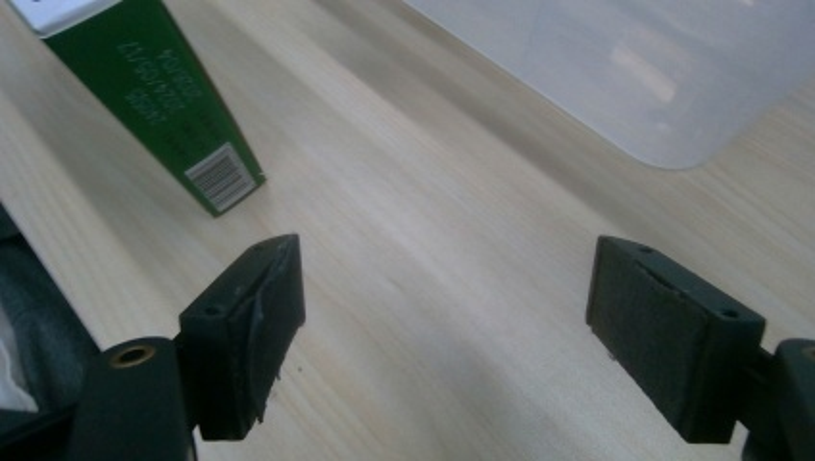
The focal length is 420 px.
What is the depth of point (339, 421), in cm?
14.4
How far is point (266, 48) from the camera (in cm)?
21.8
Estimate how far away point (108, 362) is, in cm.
6.0
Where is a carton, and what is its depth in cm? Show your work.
Position in the image: (154, 87)
Endpoints: (114, 112), (186, 43)
Size in pixels = sqrt((186 - 114)^2 + (112 - 43)^2) = 100 px
Real size ≈ 2.7 cm
Distance from the camera = focal length * real size / size in pixels = 420 * 2.7 / 100 = 11.3 cm
